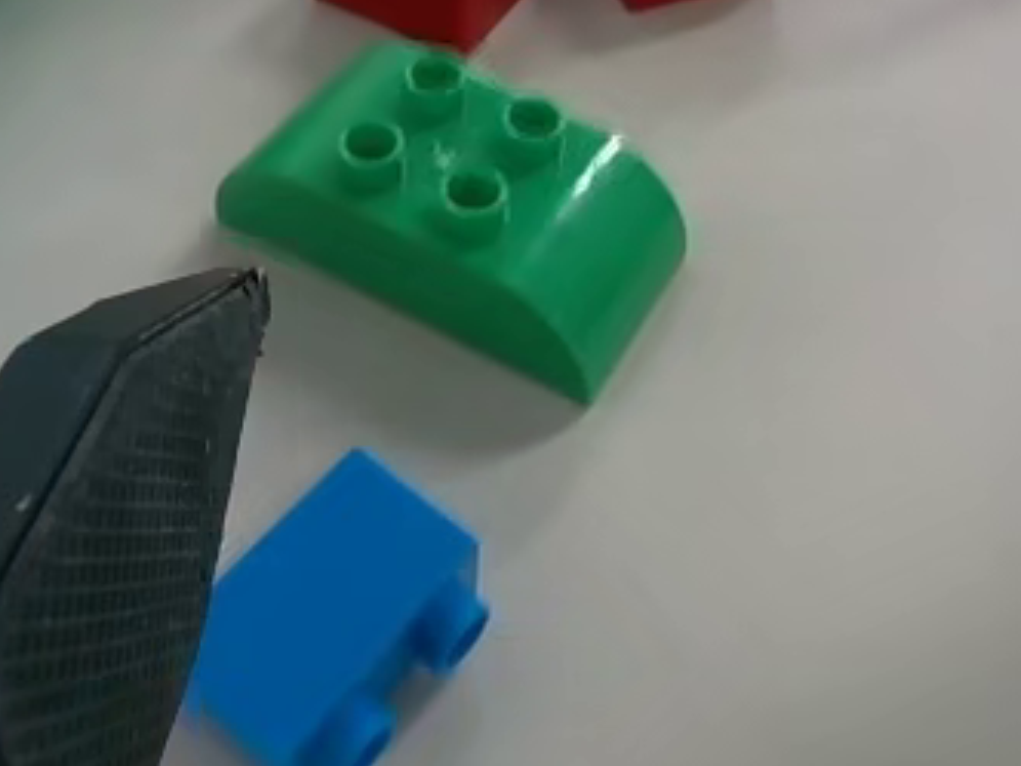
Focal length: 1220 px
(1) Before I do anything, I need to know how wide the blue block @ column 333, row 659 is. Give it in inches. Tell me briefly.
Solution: The estimated width of the blue block @ column 333, row 659 is 0.8 in.
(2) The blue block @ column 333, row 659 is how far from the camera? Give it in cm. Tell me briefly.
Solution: The blue block @ column 333, row 659 appears at a camera distance of 12.5 cm.
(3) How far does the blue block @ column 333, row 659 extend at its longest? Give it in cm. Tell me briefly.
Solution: The overall length of the blue block @ column 333, row 659 works out to 3.1 cm.
